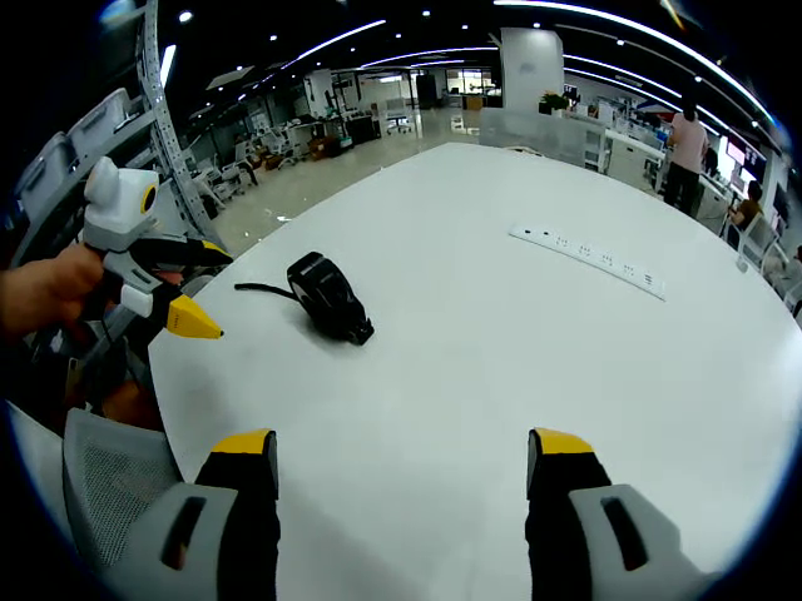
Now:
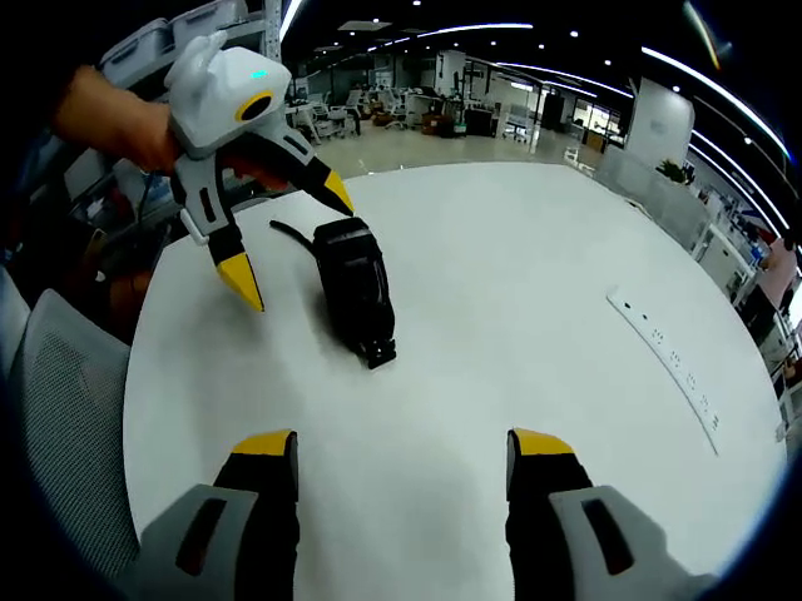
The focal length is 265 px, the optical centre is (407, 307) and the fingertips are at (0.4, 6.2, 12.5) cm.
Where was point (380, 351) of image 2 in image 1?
[363, 330]
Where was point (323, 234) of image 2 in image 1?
[296, 270]
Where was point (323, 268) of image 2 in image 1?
[307, 292]
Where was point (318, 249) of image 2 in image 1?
[297, 280]
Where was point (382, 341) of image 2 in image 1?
[361, 323]
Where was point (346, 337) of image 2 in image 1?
[337, 333]
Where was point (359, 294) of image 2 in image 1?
[336, 298]
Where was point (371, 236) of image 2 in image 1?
[327, 259]
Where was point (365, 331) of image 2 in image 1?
[348, 321]
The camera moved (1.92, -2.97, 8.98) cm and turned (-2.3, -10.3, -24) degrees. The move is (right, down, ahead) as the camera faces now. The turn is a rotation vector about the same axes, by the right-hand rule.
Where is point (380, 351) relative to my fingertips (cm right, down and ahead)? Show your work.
In image 1: (363, 330)
Lens distortion: small
Corrected for the turn = (363, 330) rotated by (2.3, 10.3, 24) degrees = (406, 310)
Parallax in y = 310 - 351 = -41 px
Pixels from centre = 310 - 307 = 3 px
Depth = (focal length × move down - pixels from centre × move ahead) / parallax = (265 × (-2.97) - 3 × 8.98) / (-41) = (-787.05 - 26.94) / (-41) = -813.99 / (-41) = 19.9 cm
Right of the camera = (x - centre x) × depth / focal length = (380 - 407) × 19.9 / 265 = -2.0 cm
Down from the camera = (y - centre y) × depth / focal length = (351 - 307) × 19.9 / 265 = 3.3 cm
From the fingertips = (right, down, depth) - fingertips = (-2.0, 3.3, 19.9) - (0.4, 6.2, 12.5) = (-2.4, -2.9, 7.4) cm
Would closing now pinch that exact spot? no
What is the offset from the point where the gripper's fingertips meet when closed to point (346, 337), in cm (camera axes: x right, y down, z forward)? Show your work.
In image 1: (337, 333)
Lens distortion: small
Corrected for the turn = (337, 333) rotated by (2.3, 10.3, 24) degrees = (383, 302)
Parallax in x = 383 - 346 = 37 px
Pixels from centre = 383 - 407 = -24 px
Depth = (focal length × move right - pixels from centre × move ahead) / parallax = (265 × 1.92 - (-24) × 8.98) / 37 = (508.8 - (-215.52)) / 37 = 724.32 / 37 = 19.6 cm
Right of the camera = (x - centre x) × depth / focal length = (346 - 407) × 19.6 / 265 = -4.5 cm
Down from the camera = (y - centre y) × depth / focal length = (337 - 307) × 19.6 / 265 = 2.2 cm
From the fingertips = (right, down, depth) - fingertips = (-4.5, 2.2, 19.6) - (0.4, 6.2, 12.5) = (-4.9, -4.0, 7.1) cm
Would closing now pinch that exact spot? no
